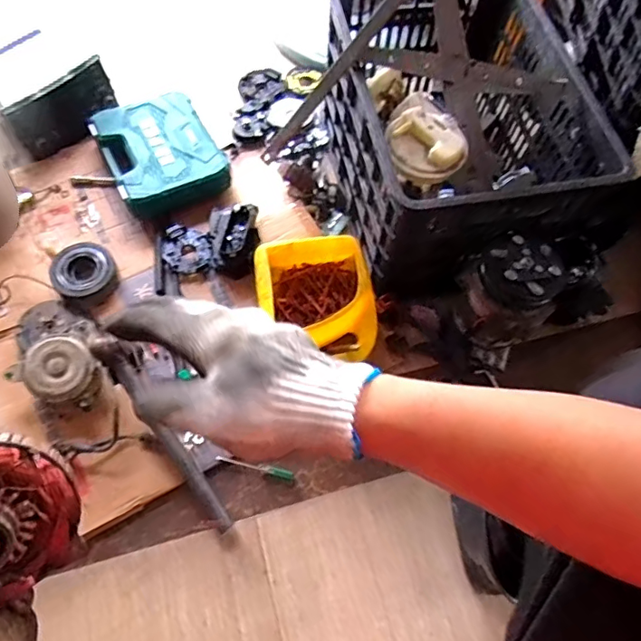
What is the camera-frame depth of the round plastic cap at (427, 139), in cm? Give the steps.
Opposite edges: (398, 104), (448, 179)
Physical size across the view ≈ 13.3 cm
Size in the image = sqrt((448 - 398)^2 + (179 - 104)^2) = 90 px
Focal length ≈ 520 px
Distance = focal length * physical size / size in the image = 520 * 13.3 / 90 = 76.8 cm
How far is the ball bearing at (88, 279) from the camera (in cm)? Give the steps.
Opposite edges: (49, 275), (118, 275)
Physical size across the view ≈ 11.8 cm
Size in the image = 118 - 49 = 69 px
Distance = focal length * physical size / size in the image = 520 * 11.8 / 69 = 88.9 cm
